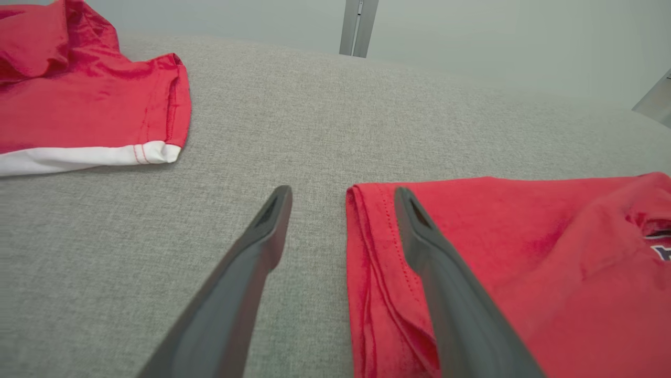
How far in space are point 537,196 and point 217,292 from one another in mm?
223

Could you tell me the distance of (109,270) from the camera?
127 millimetres

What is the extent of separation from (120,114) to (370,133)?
20.1cm

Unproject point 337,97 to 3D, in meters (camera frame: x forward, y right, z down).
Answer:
(0.260, 0.003, -0.085)

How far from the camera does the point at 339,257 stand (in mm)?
148

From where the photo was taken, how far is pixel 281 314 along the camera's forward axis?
0.126 m

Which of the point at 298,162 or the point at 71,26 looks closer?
the point at 298,162

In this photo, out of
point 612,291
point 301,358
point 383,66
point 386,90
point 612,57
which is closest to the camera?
point 301,358

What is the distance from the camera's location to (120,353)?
10.8 centimetres

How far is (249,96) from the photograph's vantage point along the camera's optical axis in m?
0.240

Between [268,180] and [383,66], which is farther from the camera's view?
[383,66]

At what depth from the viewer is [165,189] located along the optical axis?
16.1 centimetres

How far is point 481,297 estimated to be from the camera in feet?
0.201

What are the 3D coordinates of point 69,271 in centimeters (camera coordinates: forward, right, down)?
(12.4, -13.7, 4.7)

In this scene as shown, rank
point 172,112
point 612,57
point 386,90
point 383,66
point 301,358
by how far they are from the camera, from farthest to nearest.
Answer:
1. point 612,57
2. point 383,66
3. point 386,90
4. point 172,112
5. point 301,358

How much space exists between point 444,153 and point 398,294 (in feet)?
0.459

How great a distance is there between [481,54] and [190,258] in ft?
2.696

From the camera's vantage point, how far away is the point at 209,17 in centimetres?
61.1

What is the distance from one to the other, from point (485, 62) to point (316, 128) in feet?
2.314

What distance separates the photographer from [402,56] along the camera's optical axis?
686 mm

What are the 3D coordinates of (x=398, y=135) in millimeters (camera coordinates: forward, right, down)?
(228, 57, -41)

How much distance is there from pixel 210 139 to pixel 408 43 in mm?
639

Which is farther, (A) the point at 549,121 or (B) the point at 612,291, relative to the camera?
(A) the point at 549,121
